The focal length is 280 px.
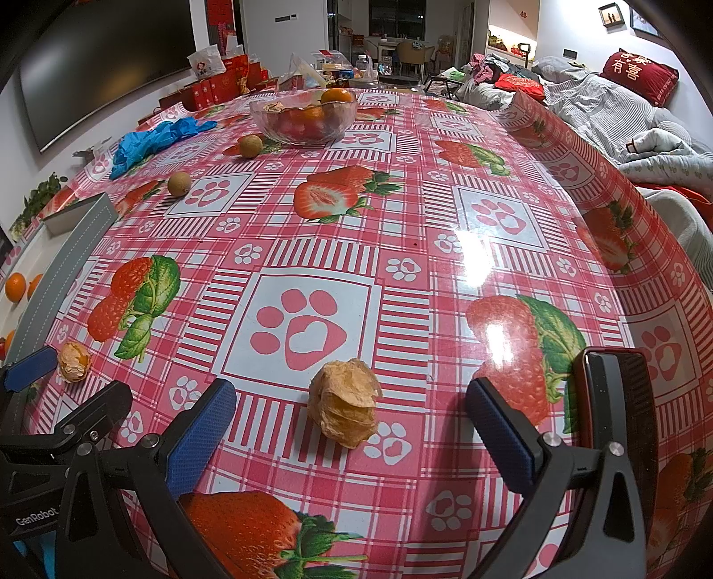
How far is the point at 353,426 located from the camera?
85mm

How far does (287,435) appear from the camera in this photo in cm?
10.2

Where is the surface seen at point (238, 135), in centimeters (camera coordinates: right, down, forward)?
(-15.6, -23.9, 30.9)

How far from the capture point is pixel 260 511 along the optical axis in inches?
3.17

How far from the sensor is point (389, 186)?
0.676 ft

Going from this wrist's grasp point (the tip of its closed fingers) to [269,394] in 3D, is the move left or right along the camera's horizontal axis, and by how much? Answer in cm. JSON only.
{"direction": "left", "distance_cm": 3.6}

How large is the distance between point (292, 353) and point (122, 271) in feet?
0.549

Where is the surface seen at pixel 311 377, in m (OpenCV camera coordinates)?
(-0.017, 0.032, 0.117)

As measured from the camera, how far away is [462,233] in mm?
173

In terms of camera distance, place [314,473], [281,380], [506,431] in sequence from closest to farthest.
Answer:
1. [506,431]
2. [314,473]
3. [281,380]

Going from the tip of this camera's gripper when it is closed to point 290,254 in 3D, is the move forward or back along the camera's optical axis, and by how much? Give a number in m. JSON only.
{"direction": "forward", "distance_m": 0.032}

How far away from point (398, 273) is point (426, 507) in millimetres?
120

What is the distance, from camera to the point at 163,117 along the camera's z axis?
41.9cm

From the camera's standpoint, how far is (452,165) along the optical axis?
23.5cm

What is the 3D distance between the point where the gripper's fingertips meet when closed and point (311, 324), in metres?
0.033

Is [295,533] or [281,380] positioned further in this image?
[281,380]

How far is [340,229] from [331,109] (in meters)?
0.163

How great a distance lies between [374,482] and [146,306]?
0.164m

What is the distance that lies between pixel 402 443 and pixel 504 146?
38.3 cm

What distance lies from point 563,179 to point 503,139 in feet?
0.414

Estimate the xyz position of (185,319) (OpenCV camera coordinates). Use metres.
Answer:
(-0.094, 0.008, 0.136)

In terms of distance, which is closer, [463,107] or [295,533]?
[295,533]

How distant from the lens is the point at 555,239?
6.84 inches

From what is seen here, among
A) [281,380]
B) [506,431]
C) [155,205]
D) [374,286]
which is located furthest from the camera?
[155,205]

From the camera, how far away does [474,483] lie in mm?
87

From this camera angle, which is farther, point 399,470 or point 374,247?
point 374,247

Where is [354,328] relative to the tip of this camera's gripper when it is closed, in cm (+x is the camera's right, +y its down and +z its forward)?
(0.1, -2.5, 0.2)
